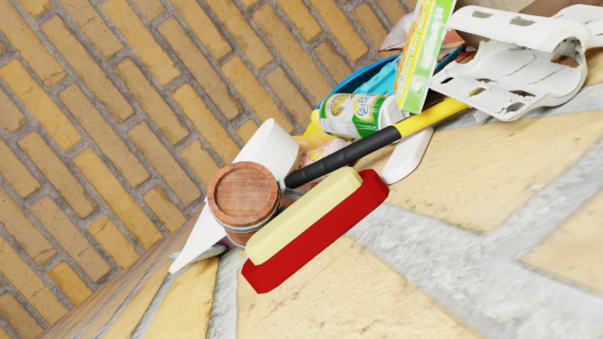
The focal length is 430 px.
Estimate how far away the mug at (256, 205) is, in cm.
52.7
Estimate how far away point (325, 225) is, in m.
0.427
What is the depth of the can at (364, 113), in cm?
62.7
